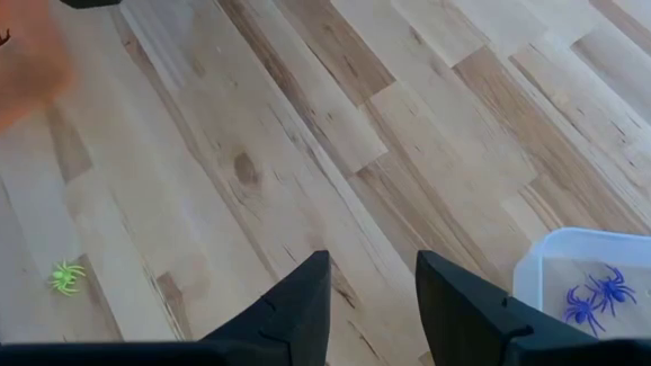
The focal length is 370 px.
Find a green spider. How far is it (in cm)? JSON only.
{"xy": [68, 270], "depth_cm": 31.2}
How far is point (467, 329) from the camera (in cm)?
7.2
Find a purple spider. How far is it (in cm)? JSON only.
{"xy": [580, 308], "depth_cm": 25.9}
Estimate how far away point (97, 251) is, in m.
0.314
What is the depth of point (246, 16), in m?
0.357
